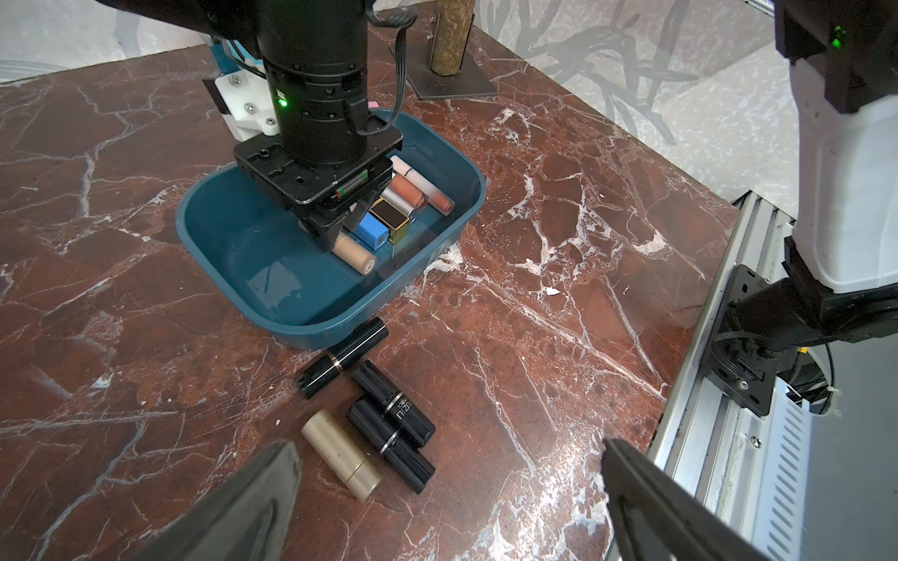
What's your best estimate of how long the gold lipstick seen at 340,454 is? No need to be exact. Say it as you would aloud. six centimetres
Which is at a greater distance from the camera, the square black-and-gold lipstick seen at 392,220 or the black lipstick seen at 343,357? the square black-and-gold lipstick
how far the black lipstick seen at 343,357 from the square black-and-gold lipstick seen at 392,220
No need to be exact. Say it as you would aloud. fourteen centimetres
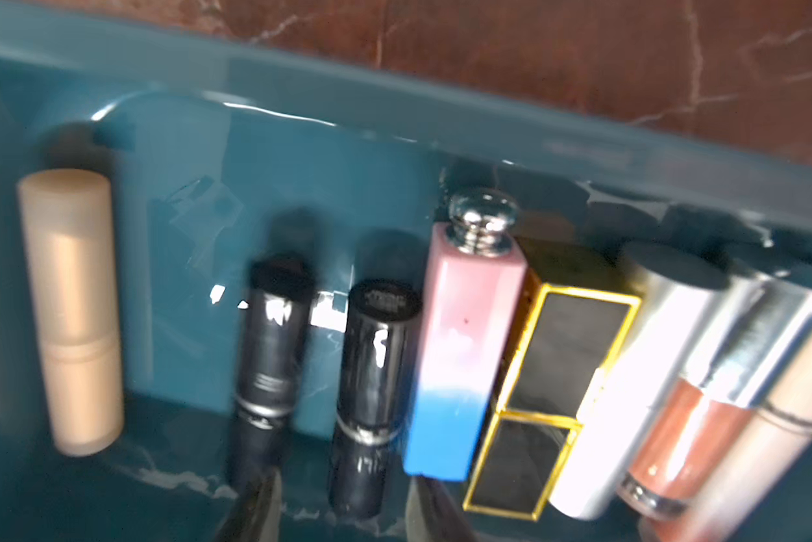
Which is at a greater distance from the camera, the black lipstick or the storage box? the black lipstick
how far the black lipstick seen at 370,393 from the storage box seen at 339,80
No need to be exact. Say it as you would aloud. nine centimetres
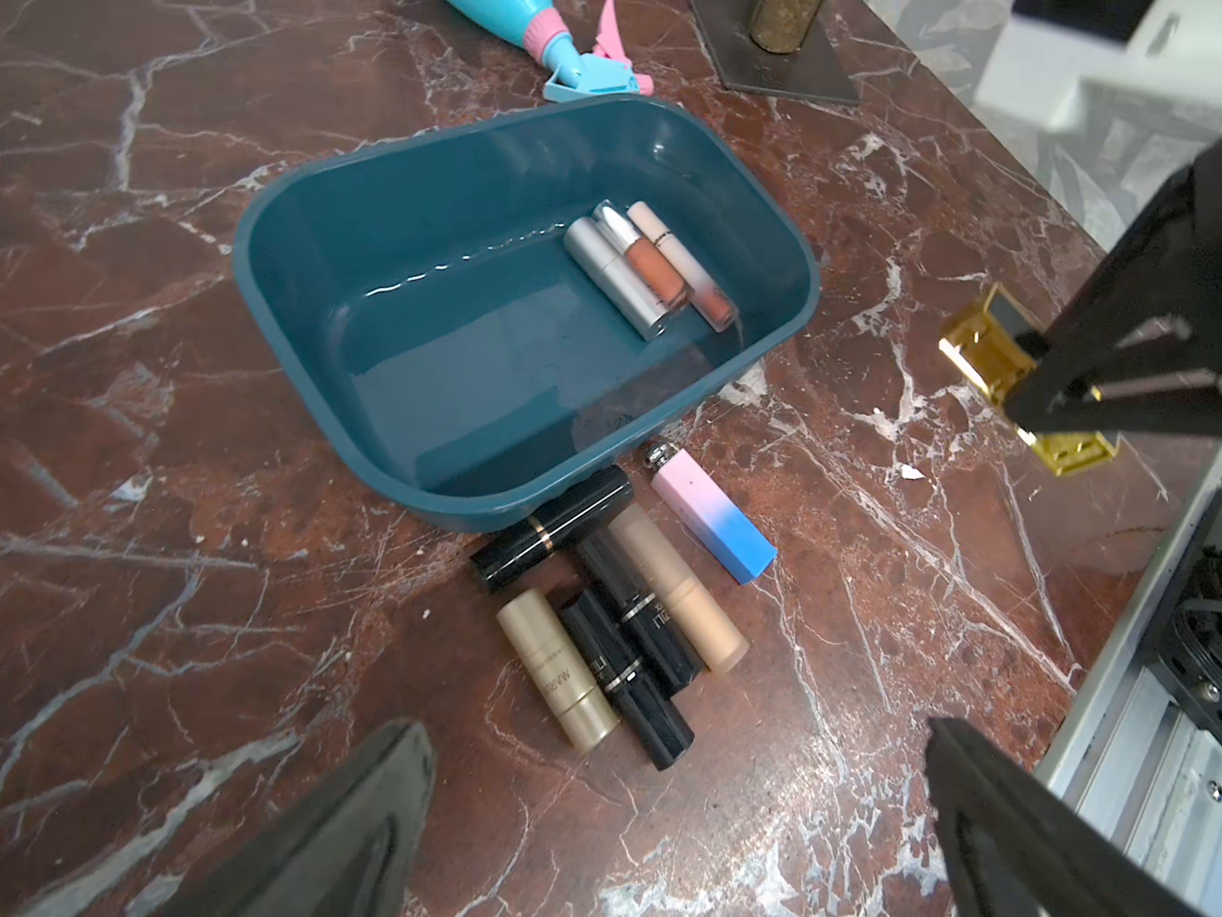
how far the tabletop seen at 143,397 from the storage box seen at 420,358
No need to be exact. Say it as you would aloud. eleven centimetres
